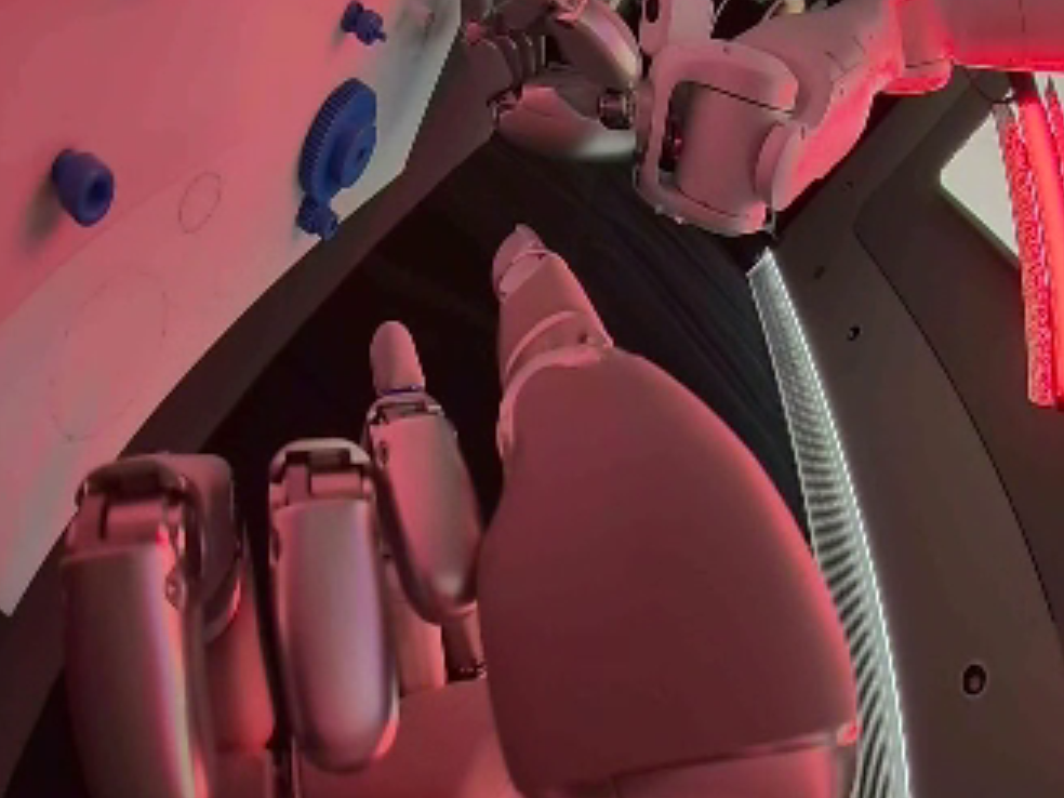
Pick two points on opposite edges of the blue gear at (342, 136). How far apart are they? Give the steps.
Actual span ~ 7.4 cm
Opposite edges: (299, 224), (367, 88)
Span in the image = sqrt((367 - 299)**2 + (224 - 88)**2) = 152 px
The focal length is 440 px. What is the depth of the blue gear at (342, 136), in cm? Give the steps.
Depth = focal length * actual span / span in the image = 440 * 7.4 / 152 = 21.4 cm
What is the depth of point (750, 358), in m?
1.851
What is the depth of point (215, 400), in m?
0.254
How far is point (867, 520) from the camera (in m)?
1.185
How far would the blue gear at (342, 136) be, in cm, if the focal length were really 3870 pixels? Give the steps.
Depth = focal length * actual span / span in the image = 3870 * 7.4 / 152 = 188.4 cm
